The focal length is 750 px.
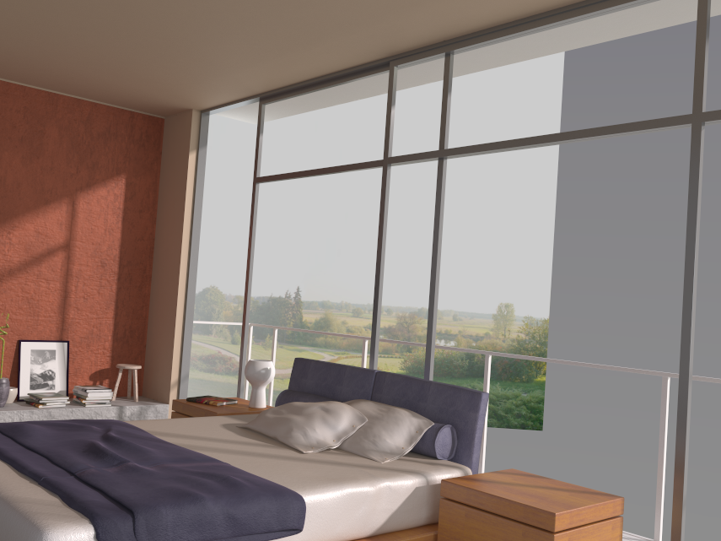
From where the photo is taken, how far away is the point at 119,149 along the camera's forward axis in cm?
742

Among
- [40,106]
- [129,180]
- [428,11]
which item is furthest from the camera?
[129,180]

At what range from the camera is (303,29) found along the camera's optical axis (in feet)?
16.3

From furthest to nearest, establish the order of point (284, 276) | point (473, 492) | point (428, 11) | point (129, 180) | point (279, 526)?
1. point (284, 276)
2. point (129, 180)
3. point (428, 11)
4. point (473, 492)
5. point (279, 526)

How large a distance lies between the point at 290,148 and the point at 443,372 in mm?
8817

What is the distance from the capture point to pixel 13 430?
12.4ft

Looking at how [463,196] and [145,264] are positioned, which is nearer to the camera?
[145,264]

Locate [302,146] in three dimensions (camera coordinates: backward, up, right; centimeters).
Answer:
(-2437, 405, -190)

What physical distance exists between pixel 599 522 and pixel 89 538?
84.7 inches

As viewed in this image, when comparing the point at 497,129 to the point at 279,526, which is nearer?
the point at 279,526

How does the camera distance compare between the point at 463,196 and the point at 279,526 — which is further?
the point at 463,196

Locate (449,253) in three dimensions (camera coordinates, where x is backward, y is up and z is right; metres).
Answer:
(-24.46, 0.55, 2.92)

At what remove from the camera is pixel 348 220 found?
24.3 metres

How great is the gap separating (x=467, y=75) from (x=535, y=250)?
6175 millimetres

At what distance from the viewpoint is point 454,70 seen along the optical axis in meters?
5.62

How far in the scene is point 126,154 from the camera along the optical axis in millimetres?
7471

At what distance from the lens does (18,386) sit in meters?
6.71

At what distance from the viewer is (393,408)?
13.8 feet

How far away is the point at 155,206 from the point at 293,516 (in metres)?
5.29

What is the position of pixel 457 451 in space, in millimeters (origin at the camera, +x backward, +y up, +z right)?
(-4070, -980, 526)

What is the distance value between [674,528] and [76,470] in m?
2.78

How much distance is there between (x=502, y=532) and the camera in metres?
3.28

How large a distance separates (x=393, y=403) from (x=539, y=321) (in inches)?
820
